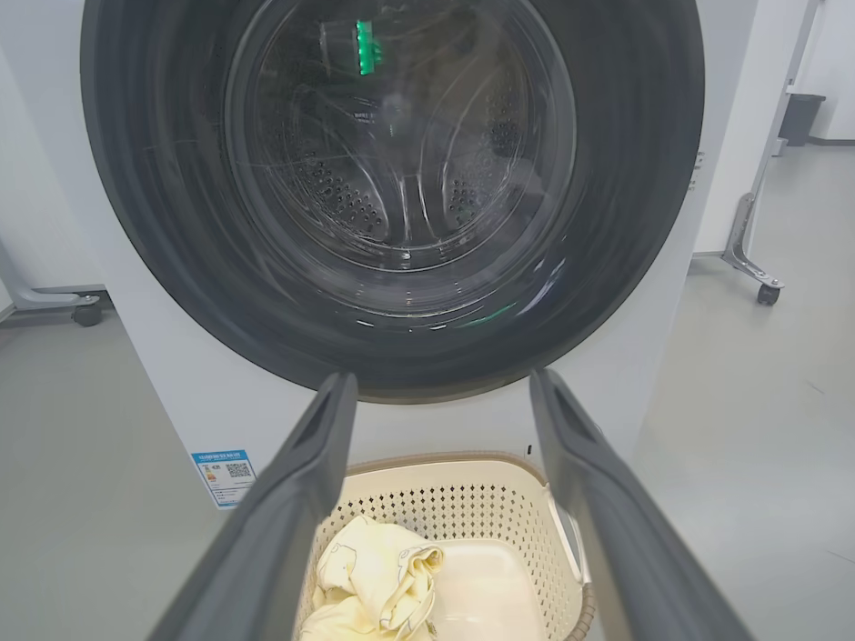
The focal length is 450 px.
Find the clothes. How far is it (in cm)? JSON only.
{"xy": [376, 567], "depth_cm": 45.4}
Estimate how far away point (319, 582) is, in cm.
46.4
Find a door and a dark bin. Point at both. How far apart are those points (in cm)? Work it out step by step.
Door: pixel (439, 381), depth ≈ 47.5 cm
Dark bin: pixel (801, 119), depth ≈ 264.5 cm
Gap in the image plane ≈ 269.0 cm
Depth gap = 264.5 - 47.5 = 217.0 cm
Total distance = sqrt(gap in the image plane^2 + depth gap^2) = sqrt(269.0^2 + 217.0^2) = 345.6 cm
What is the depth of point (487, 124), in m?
0.420
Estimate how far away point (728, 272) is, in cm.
126.9
